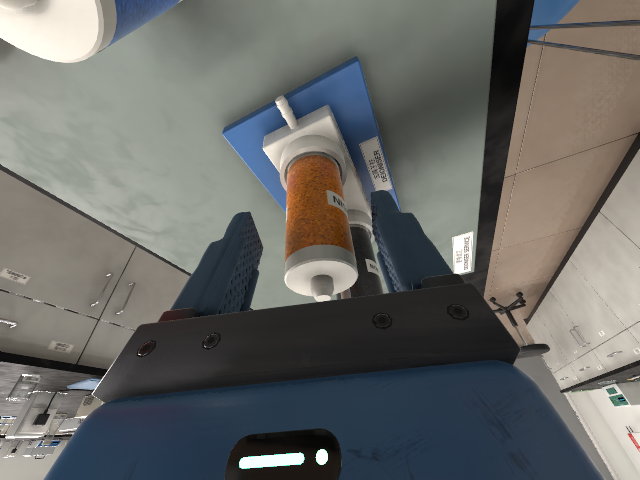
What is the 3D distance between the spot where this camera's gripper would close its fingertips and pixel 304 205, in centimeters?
1.6

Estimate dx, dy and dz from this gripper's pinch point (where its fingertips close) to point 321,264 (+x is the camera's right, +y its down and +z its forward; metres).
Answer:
(0.005, 0.025, -0.015)

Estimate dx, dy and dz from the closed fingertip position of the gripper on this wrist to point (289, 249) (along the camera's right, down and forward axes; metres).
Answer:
(-0.014, 0.017, -0.003)

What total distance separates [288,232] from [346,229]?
0.123ft

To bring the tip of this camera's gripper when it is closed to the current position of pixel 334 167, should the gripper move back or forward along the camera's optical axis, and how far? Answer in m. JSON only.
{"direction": "forward", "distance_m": 0.045}

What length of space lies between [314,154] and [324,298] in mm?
115

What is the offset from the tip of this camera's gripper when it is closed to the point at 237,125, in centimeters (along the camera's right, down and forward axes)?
(-6.8, -8.9, 6.4)

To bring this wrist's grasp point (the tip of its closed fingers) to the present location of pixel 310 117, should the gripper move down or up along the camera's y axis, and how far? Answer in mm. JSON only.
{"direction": "up", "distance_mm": 90}

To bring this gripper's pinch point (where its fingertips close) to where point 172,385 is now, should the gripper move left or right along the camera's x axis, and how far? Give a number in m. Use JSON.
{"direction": "left", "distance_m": 0.029}

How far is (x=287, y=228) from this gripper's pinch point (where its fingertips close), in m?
0.02

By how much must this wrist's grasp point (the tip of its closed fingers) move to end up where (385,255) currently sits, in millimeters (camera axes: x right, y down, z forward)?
(36, 19, -34)

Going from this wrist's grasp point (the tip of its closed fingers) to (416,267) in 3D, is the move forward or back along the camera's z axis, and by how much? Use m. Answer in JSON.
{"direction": "back", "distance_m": 0.067}

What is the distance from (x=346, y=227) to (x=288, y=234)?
38 mm

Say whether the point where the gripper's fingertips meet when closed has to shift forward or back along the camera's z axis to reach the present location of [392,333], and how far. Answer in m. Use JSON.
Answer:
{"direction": "back", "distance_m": 0.096}

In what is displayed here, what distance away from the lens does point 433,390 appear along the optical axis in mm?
45

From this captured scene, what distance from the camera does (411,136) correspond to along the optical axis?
25.0cm

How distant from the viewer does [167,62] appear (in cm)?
19.0

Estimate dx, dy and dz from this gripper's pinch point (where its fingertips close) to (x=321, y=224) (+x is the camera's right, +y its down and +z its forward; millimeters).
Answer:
(5, 2, -3)

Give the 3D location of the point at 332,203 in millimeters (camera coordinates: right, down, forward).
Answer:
(8, -24, 165)

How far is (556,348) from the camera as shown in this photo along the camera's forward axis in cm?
264.8
